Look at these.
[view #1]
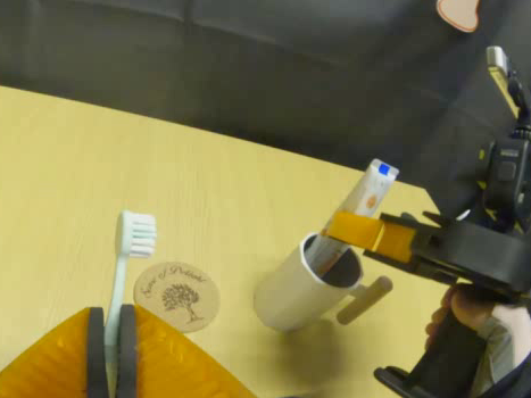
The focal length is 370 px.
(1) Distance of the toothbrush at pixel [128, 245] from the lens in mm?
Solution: Measured from the camera, the toothbrush at pixel [128, 245] is 155 millimetres away.
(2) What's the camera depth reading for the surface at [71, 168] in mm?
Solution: The depth of the surface at [71, 168] is 464 millimetres.
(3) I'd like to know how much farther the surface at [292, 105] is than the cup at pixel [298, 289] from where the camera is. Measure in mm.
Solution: The depth offset of the surface at [292, 105] relative to the cup at pixel [298, 289] is 430 millimetres.
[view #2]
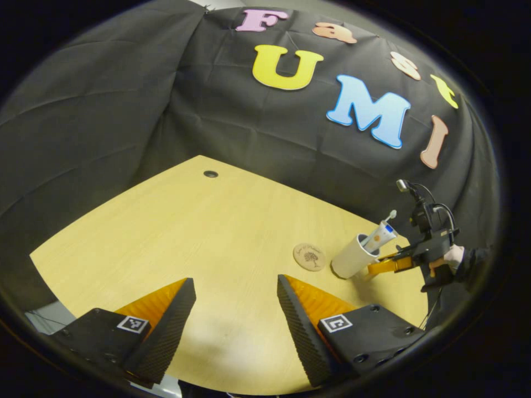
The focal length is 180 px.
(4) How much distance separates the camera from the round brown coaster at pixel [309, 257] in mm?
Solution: The depth of the round brown coaster at pixel [309, 257] is 429 millimetres.
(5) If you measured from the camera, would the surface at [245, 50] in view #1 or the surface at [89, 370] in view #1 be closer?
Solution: The surface at [245, 50] in view #1 and the surface at [89, 370] in view #1 differ in depth, and the closer of them is the surface at [89, 370] in view #1.
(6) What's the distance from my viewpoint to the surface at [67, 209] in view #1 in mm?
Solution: The distance between the camera and the surface at [67, 209] in view #1 comes out to 406 millimetres.
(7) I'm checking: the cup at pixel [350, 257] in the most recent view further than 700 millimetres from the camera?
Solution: nope
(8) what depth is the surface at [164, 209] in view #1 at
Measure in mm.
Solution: The distance between the camera and the surface at [164, 209] in view #1 comes out to 484 millimetres.
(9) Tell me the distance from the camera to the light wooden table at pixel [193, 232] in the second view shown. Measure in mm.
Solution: The light wooden table at pixel [193, 232] in the second view shown appears at a camera distance of 389 millimetres.
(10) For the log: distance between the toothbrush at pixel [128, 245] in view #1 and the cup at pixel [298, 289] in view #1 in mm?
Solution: From the toothbrush at pixel [128, 245] in view #1 to the cup at pixel [298, 289] in view #1 it is 245 millimetres.
